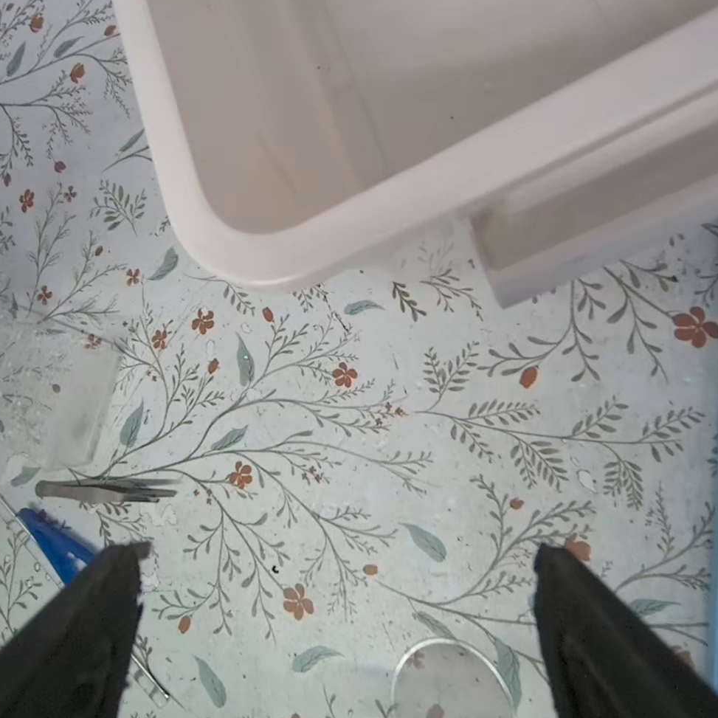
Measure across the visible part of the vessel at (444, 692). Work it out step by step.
Physical span ≈ 6.0 cm
Endpoints: (391, 692), (509, 692)
Apparent span = 509 − 391 = 118 px
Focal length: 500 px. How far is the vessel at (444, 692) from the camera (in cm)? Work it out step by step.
Depth = focal length × physical span ÷ apparent span = 500 × 6.0 ÷ 118 = 25.4 cm
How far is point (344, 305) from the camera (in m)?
0.300
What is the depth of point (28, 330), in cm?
38.1
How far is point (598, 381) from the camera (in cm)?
25.0
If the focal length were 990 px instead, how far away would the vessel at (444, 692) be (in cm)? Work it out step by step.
Depth = focal length × physical span ÷ apparent span = 990 × 6.0 ÷ 118 = 50.3 cm
